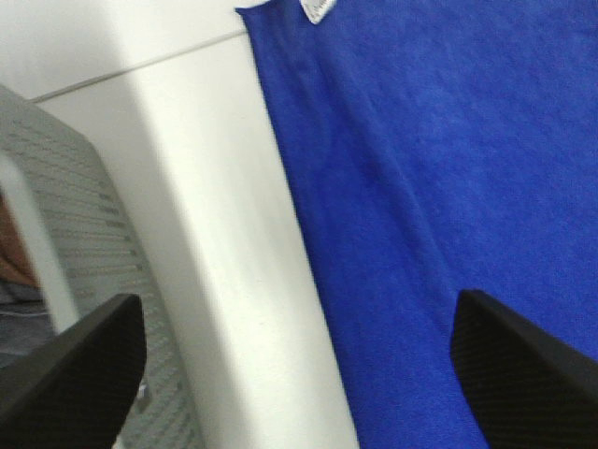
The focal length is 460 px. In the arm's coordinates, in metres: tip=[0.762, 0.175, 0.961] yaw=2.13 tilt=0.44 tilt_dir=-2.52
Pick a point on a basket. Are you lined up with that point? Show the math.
Basket: at (65, 243)
Going straight down, the gripper lands at: (298, 269)
Gap right in the image: about -0.115 m
Gap up in the image: about 0.019 m
Image right, in the arm's axes = (cos(yaw), sin(yaw)) = (cos(2.13), sin(2.13)) = (-0.531, 0.848)
Image up, in the arm's axes = (-sin(yaw), cos(yaw)) = (-0.848, -0.531)
Move = gap right * image right + gap up * image up = -0.115 * (-0.531, 0.848) + 0.019 * (-0.848, -0.531) = (0.045, -0.108) m
New position = tip + move = (0.762, 0.175) + (0.045, -0.108) = (0.807, 0.067) m
Length of the move = sqrt(0.045^2 + (-0.108)^2) = 0.117 m
Lined up (within 0.02 m)? 0.117 >= 0.02, so no
